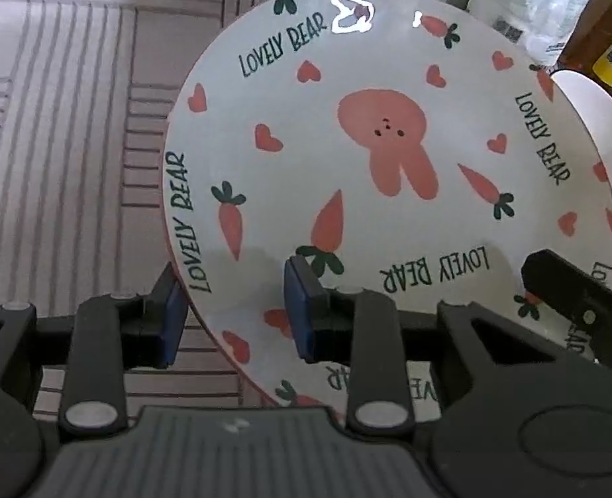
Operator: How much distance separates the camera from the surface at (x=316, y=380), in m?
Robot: Close to 0.143 m.
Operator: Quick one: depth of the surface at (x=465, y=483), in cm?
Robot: The depth is 5.4 cm.
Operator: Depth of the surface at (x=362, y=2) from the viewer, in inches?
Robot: 7.5 in from the camera.
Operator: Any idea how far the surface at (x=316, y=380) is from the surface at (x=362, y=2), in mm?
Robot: Estimated: 150 mm.
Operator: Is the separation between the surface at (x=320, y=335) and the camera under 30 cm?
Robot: yes
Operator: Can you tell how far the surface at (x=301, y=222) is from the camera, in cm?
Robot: I'd estimate 17.0 cm.
